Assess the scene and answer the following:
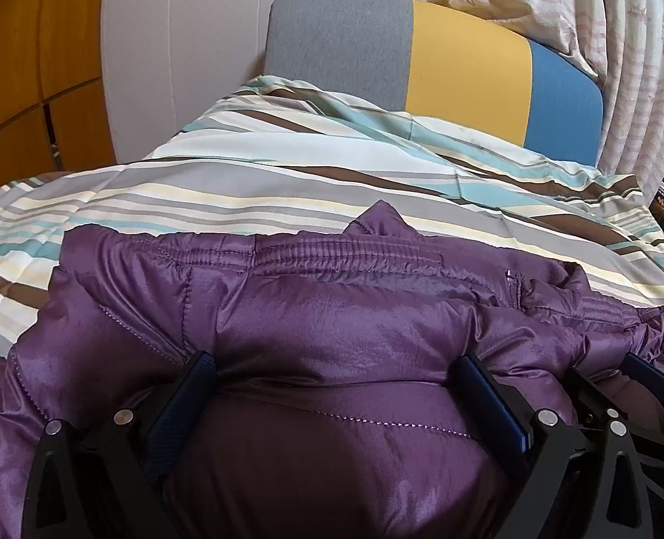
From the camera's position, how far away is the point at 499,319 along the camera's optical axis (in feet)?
0.347

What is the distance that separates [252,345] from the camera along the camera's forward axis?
99 mm

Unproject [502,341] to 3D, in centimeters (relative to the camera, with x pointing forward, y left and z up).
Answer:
(10.3, -7.0, -2.9)

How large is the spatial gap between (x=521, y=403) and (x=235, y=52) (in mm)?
1229

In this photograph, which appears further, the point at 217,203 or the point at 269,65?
the point at 269,65

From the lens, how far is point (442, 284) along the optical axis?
0.116 meters

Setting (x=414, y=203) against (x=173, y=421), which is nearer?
(x=173, y=421)

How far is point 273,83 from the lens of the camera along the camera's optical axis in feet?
2.016

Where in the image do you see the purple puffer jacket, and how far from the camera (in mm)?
(318, 318), 99 mm

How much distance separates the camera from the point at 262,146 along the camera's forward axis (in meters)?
0.348

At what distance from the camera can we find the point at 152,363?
0.099 meters

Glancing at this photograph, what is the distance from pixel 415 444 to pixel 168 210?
23.6cm

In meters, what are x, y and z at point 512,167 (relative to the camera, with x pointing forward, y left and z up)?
(0.653, -0.488, 0.281)

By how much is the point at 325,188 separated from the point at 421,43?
25.49 inches

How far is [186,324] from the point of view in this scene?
0.105 metres

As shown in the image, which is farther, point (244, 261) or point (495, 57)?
point (495, 57)

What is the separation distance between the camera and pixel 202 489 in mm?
60

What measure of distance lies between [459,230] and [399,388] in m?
0.178

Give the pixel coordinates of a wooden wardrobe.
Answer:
(14, 99)
